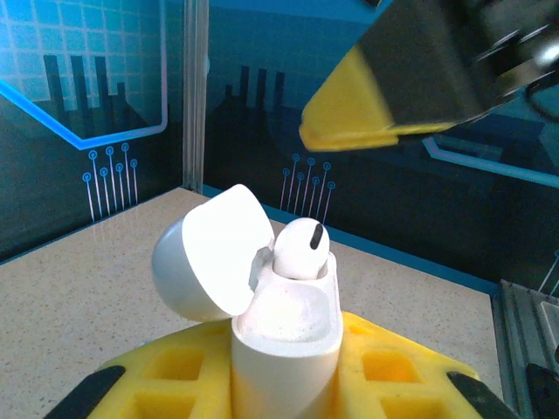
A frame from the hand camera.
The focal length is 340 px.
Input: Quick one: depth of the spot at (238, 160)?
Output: It's about 82.4 cm away.
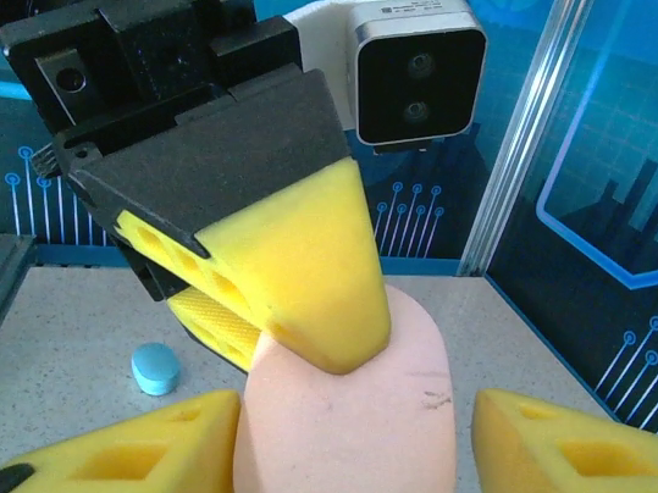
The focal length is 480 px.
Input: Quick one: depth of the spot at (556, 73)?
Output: It's about 72.7 cm away.
